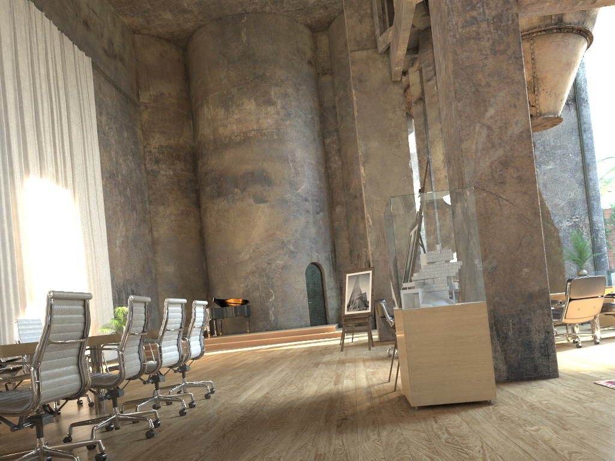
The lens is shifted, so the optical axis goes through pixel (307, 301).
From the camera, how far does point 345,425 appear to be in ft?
11.5

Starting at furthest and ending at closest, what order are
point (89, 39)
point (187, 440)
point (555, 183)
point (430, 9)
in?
1. point (89, 39)
2. point (555, 183)
3. point (430, 9)
4. point (187, 440)

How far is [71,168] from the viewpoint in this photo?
13412mm

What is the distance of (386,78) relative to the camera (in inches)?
459

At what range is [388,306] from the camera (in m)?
11.6

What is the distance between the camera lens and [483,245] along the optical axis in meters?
4.63

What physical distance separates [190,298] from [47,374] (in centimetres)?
1699

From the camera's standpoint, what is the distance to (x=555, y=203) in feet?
35.5

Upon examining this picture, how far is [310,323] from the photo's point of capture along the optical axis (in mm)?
18827

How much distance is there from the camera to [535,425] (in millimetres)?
3009

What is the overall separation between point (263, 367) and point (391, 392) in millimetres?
3920

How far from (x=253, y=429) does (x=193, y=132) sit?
744 inches

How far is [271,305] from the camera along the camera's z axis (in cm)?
1833

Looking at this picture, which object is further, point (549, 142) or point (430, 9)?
point (549, 142)

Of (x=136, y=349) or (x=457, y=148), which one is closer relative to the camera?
(x=136, y=349)

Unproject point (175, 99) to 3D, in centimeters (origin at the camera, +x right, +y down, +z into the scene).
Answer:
(-499, -763, 1988)

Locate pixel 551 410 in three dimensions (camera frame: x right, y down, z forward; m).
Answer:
(1.54, 0.69, 3.33)

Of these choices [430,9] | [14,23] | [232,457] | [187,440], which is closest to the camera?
[232,457]

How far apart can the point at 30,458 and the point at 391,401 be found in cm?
256

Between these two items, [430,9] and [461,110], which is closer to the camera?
[461,110]

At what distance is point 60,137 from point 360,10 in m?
7.75

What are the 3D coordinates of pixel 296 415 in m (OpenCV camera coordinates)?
(-0.08, 0.87, 4.03)

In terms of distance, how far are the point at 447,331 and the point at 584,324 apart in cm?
836
